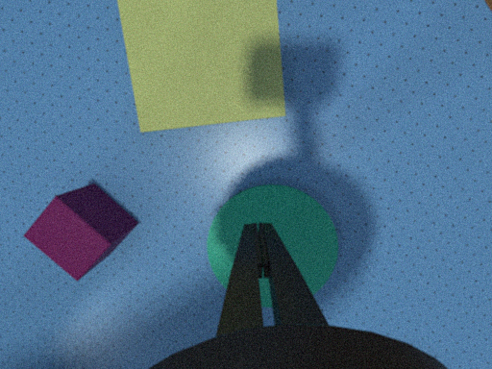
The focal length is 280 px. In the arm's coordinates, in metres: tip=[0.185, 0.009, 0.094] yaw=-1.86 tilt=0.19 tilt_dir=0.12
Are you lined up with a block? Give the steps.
Block: at (81, 229)
Going straight down, the gripper lands at: (258, 212)
Error right in the picture ≈ -0.102 m
Error up in the picture ≈ 0.004 m
Picture right, in the arm's axes = (cos(yaw), sin(yaw)) = (cos(-1.86), sin(-1.86)) = (-0.285, -0.958)
Picture up, in the arm's axes = (-sin(yaw), cos(yaw)) = (0.958, -0.285)
Move = error right × picture right + error up × picture up = -0.102 × (-0.285, -0.958) + 0.004 × (0.958, -0.285) = (0.033, 0.097) m
Target = tip + move = (0.185, 0.009) + (0.033, 0.097) = (0.218, 0.106) m
Length of the move = √(0.033² + 0.097²) = 0.102 m
Lined up (within 0.02 m)? 0.102 ≥ 0.02, so no
